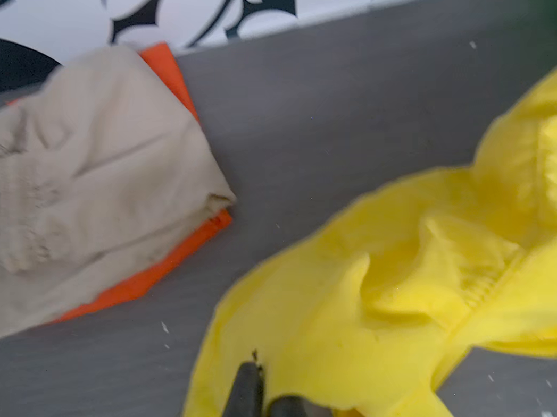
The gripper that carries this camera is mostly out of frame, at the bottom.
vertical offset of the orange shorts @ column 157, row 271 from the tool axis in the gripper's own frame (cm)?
down: 17.5 centimetres
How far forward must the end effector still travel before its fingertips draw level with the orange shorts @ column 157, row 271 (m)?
0.256 metres
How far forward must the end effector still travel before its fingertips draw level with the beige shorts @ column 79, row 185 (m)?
0.286 metres
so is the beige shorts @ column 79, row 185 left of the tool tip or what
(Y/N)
Y
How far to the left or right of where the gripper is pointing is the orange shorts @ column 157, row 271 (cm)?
left: 11.0 centimetres
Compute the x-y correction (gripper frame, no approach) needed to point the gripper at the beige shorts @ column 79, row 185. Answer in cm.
left: 19.1 centimetres, down: 8.8 centimetres
